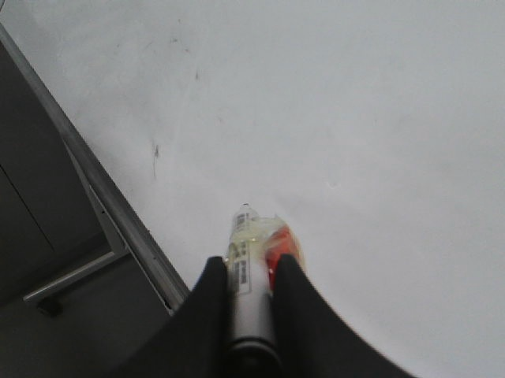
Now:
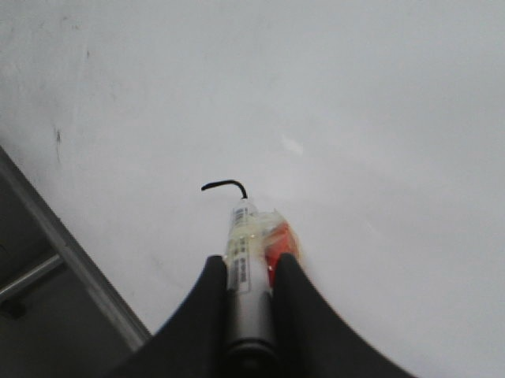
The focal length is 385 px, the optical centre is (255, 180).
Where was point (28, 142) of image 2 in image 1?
[123, 154]
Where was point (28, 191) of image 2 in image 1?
[119, 201]
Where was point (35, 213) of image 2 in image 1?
[125, 223]
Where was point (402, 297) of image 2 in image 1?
out of view
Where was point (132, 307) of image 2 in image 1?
hidden
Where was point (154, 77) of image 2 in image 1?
[266, 104]
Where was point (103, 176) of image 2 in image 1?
[201, 195]
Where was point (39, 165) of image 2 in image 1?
[133, 177]
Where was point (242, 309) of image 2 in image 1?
moved
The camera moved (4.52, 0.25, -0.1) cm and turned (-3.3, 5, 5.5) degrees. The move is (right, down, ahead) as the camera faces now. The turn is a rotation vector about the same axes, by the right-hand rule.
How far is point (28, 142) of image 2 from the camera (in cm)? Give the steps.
Same point in image 1: (123, 154)
Lens distortion: small
With the camera's turn undone = (123, 154) rotated by (3.3, -5, -5.5) degrees = (80, 145)
Parallax in x = 80 - 28 = 52 px
Pixels from centre = 80 - 255 = -175 px
Depth = (focal length * move right - pixels from centre * move ahead) / parallax = (385 * 4.52 - (-175) * (-0.1)) / 52 = (1740.2 - 17.5) / 52 = 1722.7 / 52 = 33.1 cm
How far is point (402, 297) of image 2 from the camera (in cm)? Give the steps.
Same point in image 1: out of view, so can't triangulate
Estimated depth ~ 16.5 cm
